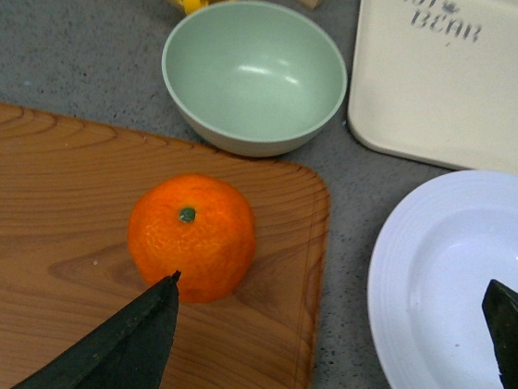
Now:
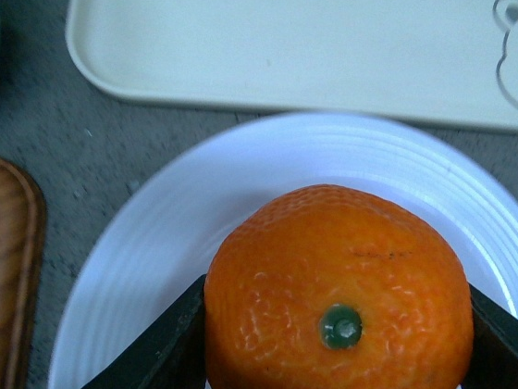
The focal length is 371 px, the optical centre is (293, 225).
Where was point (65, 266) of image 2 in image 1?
[338, 235]
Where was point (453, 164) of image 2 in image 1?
out of view
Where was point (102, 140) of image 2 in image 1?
[356, 169]
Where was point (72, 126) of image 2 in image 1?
[341, 159]
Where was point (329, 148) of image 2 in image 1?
[498, 192]
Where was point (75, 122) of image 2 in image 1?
[342, 157]
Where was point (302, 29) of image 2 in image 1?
[467, 122]
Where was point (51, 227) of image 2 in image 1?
[331, 212]
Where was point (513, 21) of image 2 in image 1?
out of view
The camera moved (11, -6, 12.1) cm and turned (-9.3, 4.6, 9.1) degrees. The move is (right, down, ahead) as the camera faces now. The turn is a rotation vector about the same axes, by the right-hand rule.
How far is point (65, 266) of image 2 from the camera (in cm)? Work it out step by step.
Match in image 1: (338, 235)
Lens distortion: small
Corrected for the turn = (338, 235) rotated by (9.3, -4.6, -9.1) degrees = (305, 170)
Disparity in x = 305 - 65 = 240 px
Pixels from centre = 305 - 293 = 12 px
Depth = (focal length * move right - pixels from centre * move ahead) / disparity = (371 * 11 - 12 * 12.1) / 240 = (4081 - 145.2) / 240 = 3935.8 / 240 = 16.4 cm
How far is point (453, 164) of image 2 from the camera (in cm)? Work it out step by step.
Match in image 1: out of view, so can't triangulate
Estimated depth ≈ 17.4 cm
